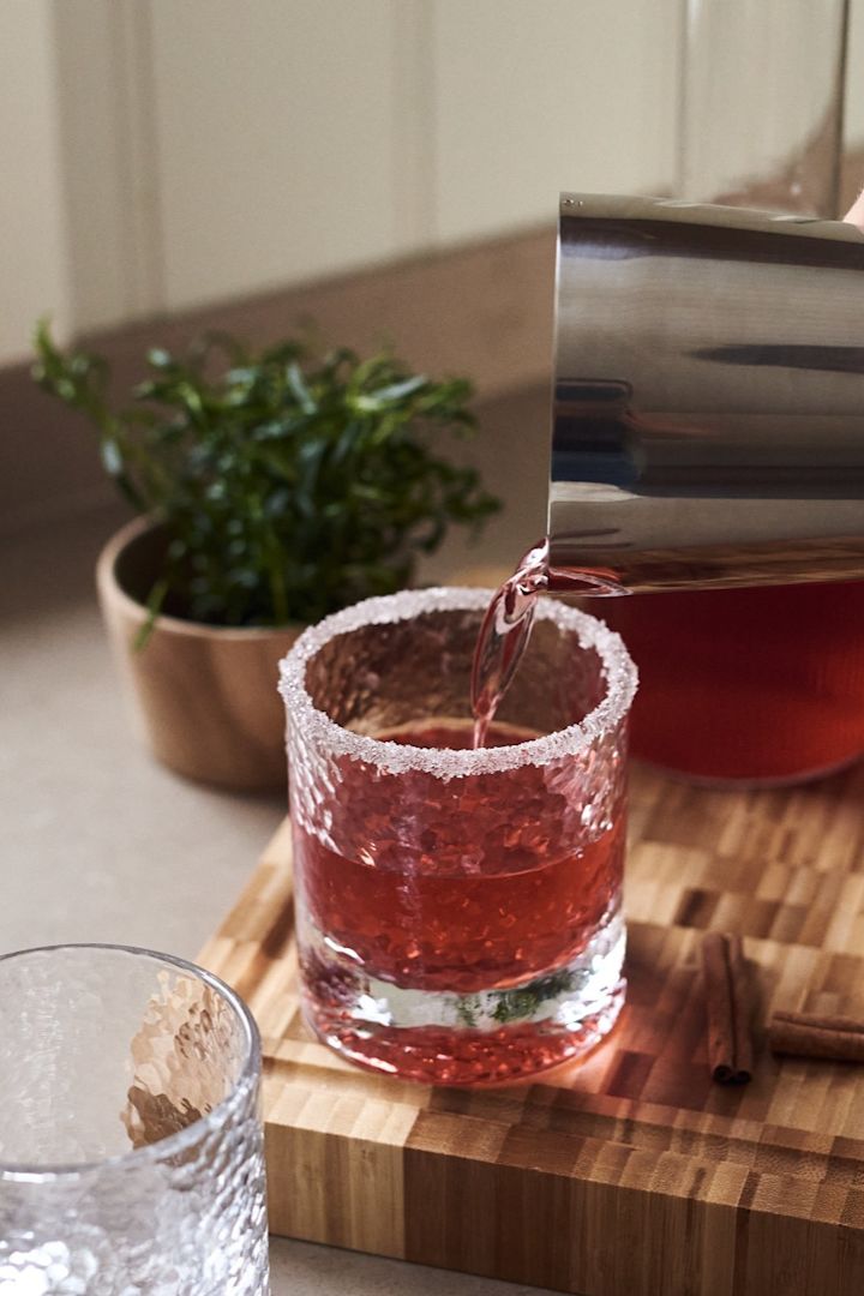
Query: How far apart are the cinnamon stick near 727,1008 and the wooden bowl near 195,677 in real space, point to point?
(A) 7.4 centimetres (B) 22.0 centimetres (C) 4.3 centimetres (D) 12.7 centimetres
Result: B
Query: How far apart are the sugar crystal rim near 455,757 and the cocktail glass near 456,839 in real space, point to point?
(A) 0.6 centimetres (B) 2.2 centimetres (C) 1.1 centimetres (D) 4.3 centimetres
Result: B
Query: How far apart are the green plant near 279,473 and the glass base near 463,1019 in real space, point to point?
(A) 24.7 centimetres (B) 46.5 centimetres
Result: A
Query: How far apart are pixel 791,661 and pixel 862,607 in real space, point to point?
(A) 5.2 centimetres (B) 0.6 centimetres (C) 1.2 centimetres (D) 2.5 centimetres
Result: D
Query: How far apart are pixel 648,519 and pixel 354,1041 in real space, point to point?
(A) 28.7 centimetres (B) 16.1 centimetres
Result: B
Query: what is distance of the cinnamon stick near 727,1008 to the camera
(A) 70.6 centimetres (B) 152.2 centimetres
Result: A
